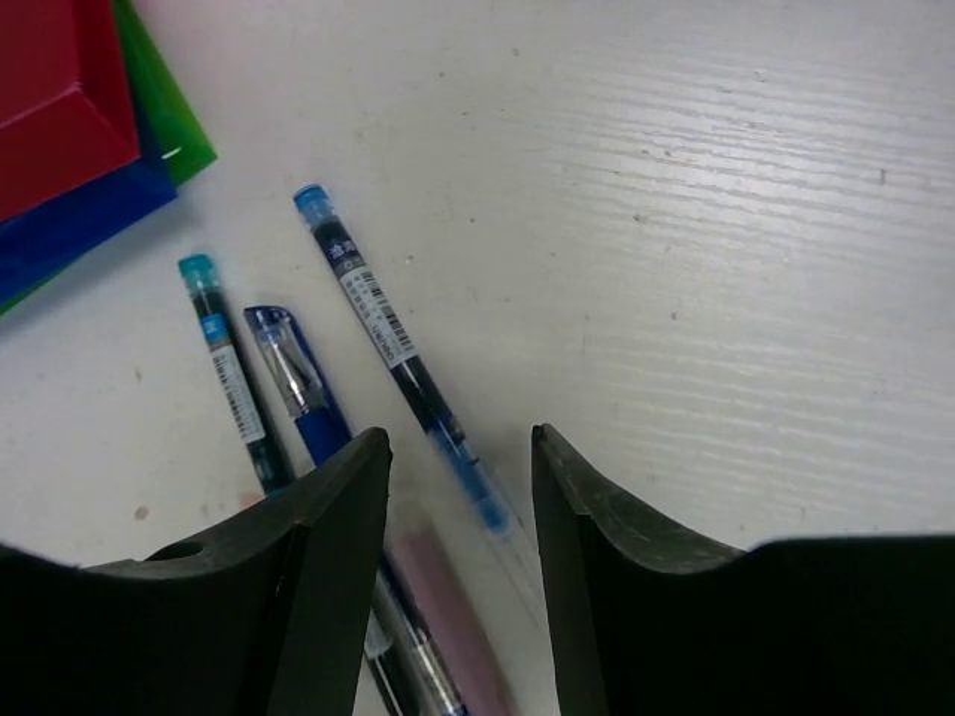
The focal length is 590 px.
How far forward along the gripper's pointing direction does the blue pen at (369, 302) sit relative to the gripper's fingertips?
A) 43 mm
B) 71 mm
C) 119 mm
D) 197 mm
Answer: A
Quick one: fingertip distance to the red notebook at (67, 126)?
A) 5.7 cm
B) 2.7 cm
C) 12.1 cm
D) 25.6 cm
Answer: C
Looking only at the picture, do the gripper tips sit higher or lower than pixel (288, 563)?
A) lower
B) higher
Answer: B
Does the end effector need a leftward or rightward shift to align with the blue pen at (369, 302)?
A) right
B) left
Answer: B
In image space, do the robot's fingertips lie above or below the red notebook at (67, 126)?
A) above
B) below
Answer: B
